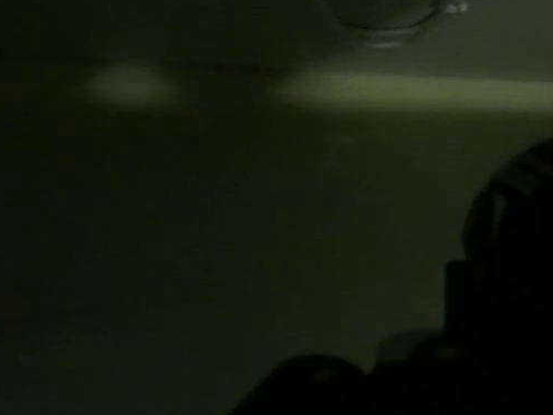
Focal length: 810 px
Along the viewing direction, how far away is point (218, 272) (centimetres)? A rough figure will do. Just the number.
61
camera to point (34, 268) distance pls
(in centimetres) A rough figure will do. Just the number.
57
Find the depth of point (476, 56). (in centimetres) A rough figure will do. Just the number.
58
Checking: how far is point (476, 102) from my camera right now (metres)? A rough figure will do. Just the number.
0.68
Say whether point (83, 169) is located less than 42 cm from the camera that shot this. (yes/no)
no
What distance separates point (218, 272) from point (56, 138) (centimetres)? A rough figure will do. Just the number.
14
